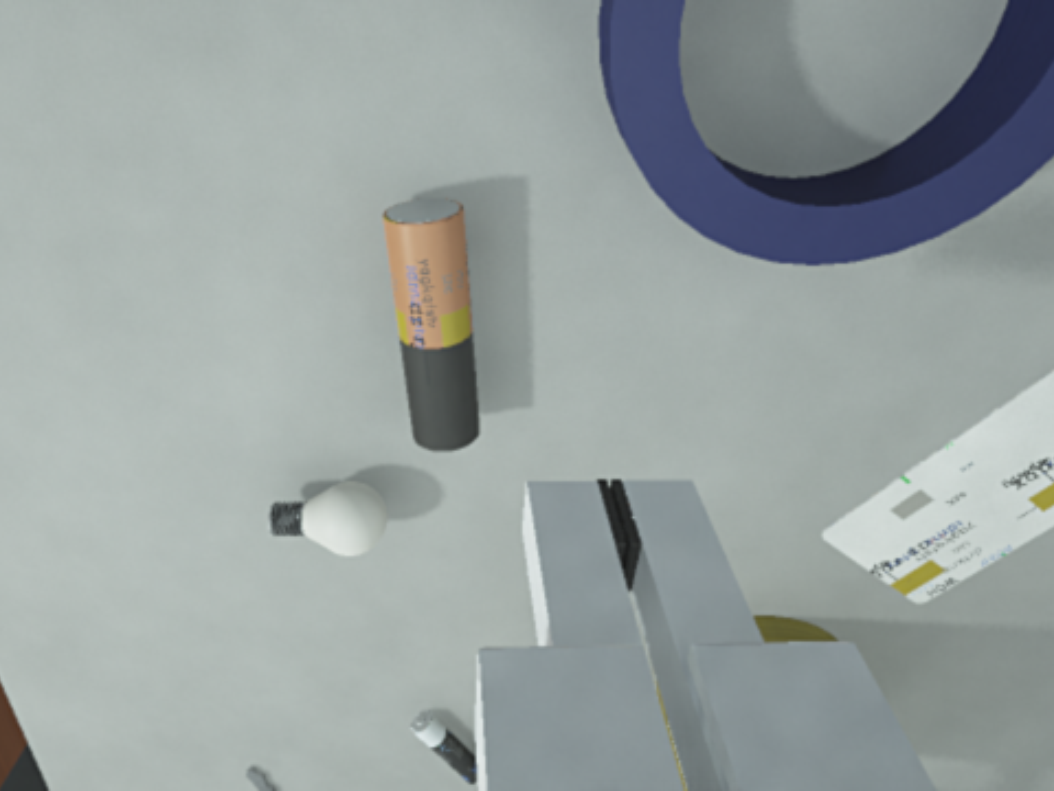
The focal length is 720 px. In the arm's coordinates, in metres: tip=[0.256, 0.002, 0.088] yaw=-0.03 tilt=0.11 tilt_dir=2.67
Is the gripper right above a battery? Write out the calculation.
Battery: at (433, 319)
Where the gripper would land: (574, 312)
Error right in the picture ≈ -0.039 m
Error up in the picture ≈ 0.007 m
Picture right, in the arm's axes = (cos(yaw), sin(yaw)) = (cos(-0.03), sin(-0.03)) = (1.000, -0.030)
Picture up, in the arm's axes = (-sin(yaw), cos(yaw)) = (0.030, 1.000)
Move = error right · picture right + error up · picture up = -0.039 · (1.000, -0.030) + 0.007 · (0.030, 1.000) = (-0.039, 0.008) m
Target = tip + move = (0.256, 0.002) + (-0.039, 0.008) = (0.217, 0.010) m
Length of the move = √((-0.039)² + 0.008²) = 0.040 m
Lined up (within 0.02 m)? 0.040 ≥ 0.02, so no
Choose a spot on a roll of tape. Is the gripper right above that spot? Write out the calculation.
Roll of tape: at (899, 185)
Where the gripper would land: (574, 312)
Error right in the picture ≈ 0.068 m
Error up in the picture ≈ 0.045 m
Picture right, in the arm's axes = (cos(yaw), sin(yaw)) = (cos(-0.03), sin(-0.03)) = (1.000, -0.030)
Picture up, in the arm's axes = (-sin(yaw), cos(yaw)) = (0.030, 1.000)
Move = error right · picture right + error up · picture up = 0.068 · (1.000, -0.030) + 0.045 · (0.030, 1.000) = (0.069, 0.043) m
Target = tip + move = (0.256, 0.002) + (0.069, 0.043) = (0.325, 0.045) m
Length of the move = √(0.069² + 0.043²) = 0.081 m
Lined up (within 0.02 m)? 0.081 ≥ 0.02, so no
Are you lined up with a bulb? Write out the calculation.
Bulb: at (334, 519)
Where the gripper would land: (574, 312)
Error right in the picture ≈ -0.072 m
Error up in the picture ≈ -0.065 m
Picture right, in the arm's axes = (cos(yaw), sin(yaw)) = (cos(-0.03), sin(-0.03)) = (1.000, -0.030)
Picture up, in the arm's axes = (-sin(yaw), cos(yaw)) = (0.030, 1.000)
Move = error right · picture right + error up · picture up = -0.072 · (1.000, -0.030) + (-0.065) · (0.030, 1.000) = (-0.074, -0.063) m
Target = tip + move = (0.256, 0.002) + (-0.074, -0.063) = (0.182, -0.061) m
Length of the move = √((-0.074)² + (-0.063)²) = 0.097 m
Lined up (within 0.02 m)? 0.097 ≥ 0.02, so no
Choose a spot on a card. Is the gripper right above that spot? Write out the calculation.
Card: at (995, 486)
Where the gripper would land: (574, 312)
Error right in the picture ≈ 0.139 m
Error up in the picture ≈ -0.055 m
Picture right, in the arm's axes = (cos(yaw), sin(yaw)) = (cos(-0.03), sin(-0.03)) = (1.000, -0.030)
Picture up, in the arm's axes = (-sin(yaw), cos(yaw)) = (0.030, 1.000)
Move = error right · picture right + error up · picture up = 0.139 · (1.000, -0.030) + (-0.055) · (0.030, 1.000) = (0.137, -0.059) m
Target = tip + move = (0.256, 0.002) + (0.137, -0.059) = (0.393, -0.057) m
Length of the move = √(0.137² + (-0.059)²) = 0.149 m
Lined up (within 0.02 m)? 0.149 ≥ 0.02, so no
